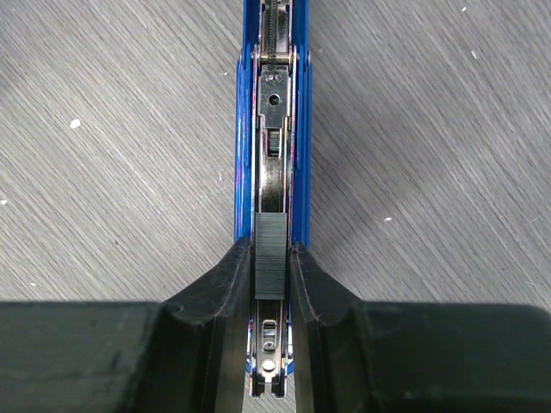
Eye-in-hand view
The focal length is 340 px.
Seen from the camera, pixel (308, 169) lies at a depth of 14 centimetres.
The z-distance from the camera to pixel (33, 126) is 18 centimetres.
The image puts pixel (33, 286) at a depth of 19 centimetres.
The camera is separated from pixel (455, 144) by 17 centimetres.
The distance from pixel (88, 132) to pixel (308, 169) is 12 centimetres.
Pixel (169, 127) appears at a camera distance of 18 centimetres.
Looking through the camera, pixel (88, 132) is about 18 centimetres away.
